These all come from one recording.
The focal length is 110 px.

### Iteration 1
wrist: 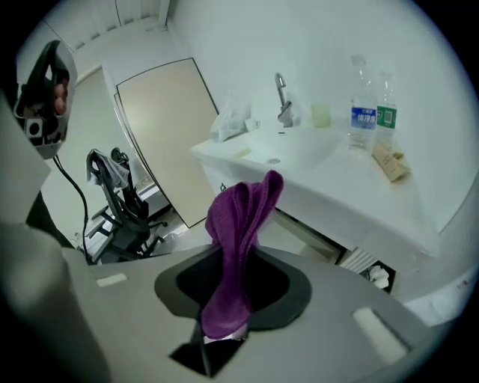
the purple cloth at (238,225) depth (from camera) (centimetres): 9.4

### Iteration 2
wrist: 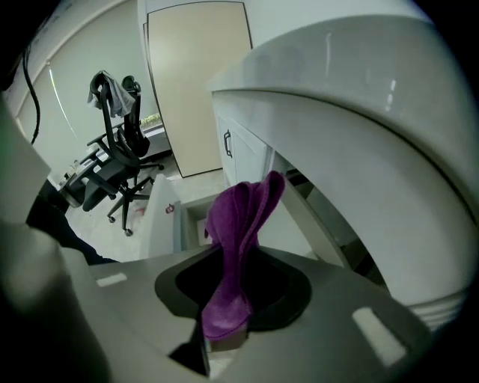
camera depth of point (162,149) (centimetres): 147.0
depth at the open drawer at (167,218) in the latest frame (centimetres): 16.1
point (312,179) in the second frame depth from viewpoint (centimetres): 13.2
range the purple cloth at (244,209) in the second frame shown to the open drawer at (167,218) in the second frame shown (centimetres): 13.8
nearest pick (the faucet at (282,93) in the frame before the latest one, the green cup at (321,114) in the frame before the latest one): green cup
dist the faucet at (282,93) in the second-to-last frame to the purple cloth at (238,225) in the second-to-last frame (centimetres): 63.1
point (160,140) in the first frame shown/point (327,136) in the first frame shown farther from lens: point (160,140) in the first frame shown
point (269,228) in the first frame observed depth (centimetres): 41.2
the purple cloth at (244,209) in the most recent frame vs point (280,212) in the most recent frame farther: point (280,212) in the most recent frame
